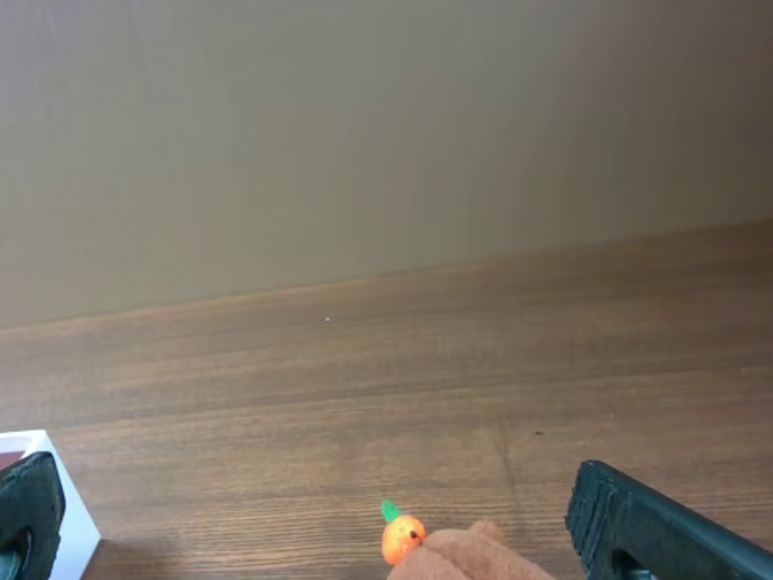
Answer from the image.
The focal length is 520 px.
For the fingertips to be even with the brown plush toy at [453, 555], the arm must advance 7 centimetres.
To face the brown plush toy at [453, 555] head-on, the hand should translate 5 centimetres to the right and 11 centimetres down.
